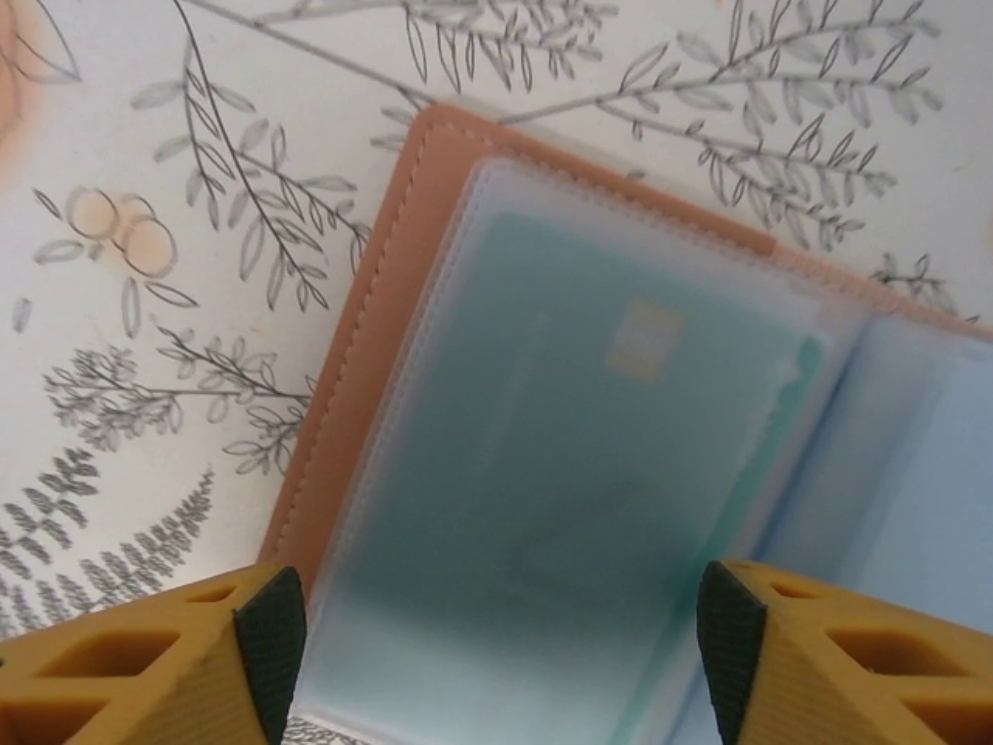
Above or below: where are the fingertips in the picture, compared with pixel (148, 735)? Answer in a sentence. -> The fingertips appear above pixel (148, 735) in the picture.
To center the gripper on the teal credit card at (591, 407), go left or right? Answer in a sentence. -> To grasp the teal credit card at (591, 407), the jaws have to slide right.
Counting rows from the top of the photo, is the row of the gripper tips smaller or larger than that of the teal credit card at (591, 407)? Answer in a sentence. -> The row number is larger for the gripper tips.
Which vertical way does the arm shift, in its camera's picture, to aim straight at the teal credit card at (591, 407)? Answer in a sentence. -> For pointing at the teal credit card at (591, 407), the required shift in the wrist image is up.
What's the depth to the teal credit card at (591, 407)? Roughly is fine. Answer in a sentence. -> From where the picture was taken, the teal credit card at (591, 407) is about 10 cm away.
